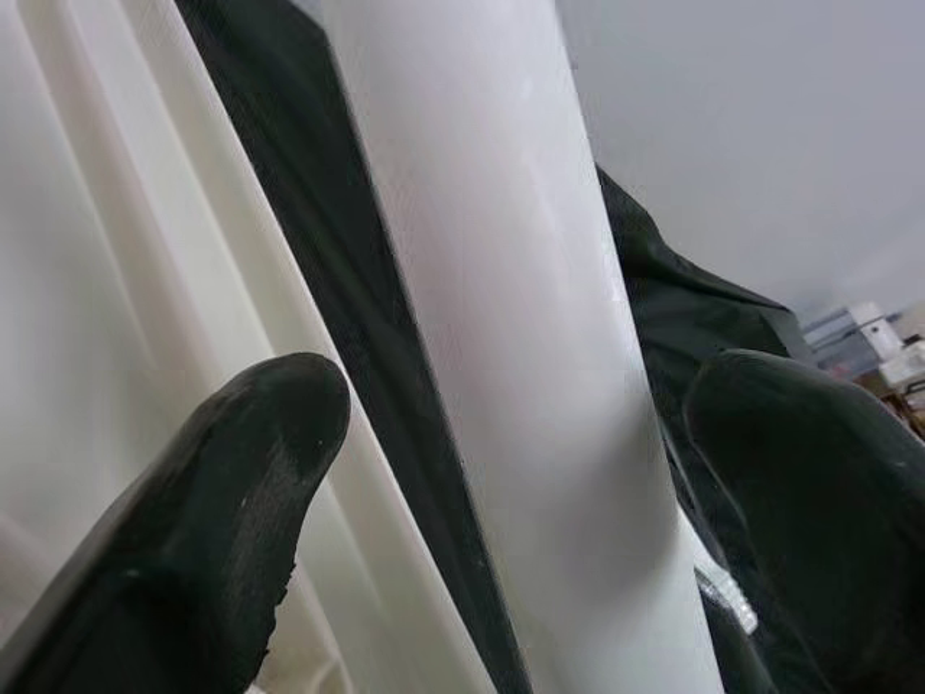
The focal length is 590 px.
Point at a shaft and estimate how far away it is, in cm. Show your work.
Pixel: (506, 363)
Endpoints: (434, 374), (628, 313)
Apparent span = √((628 - 434)² + (374 - 313)²) = 203 px
Actual span ≈ 3.1 cm
Depth = focal length · actual span / apparent span = 590 · 3.1 / 203 = 9.0 cm
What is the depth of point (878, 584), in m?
0.06
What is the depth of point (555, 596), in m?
0.09
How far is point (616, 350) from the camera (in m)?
0.09
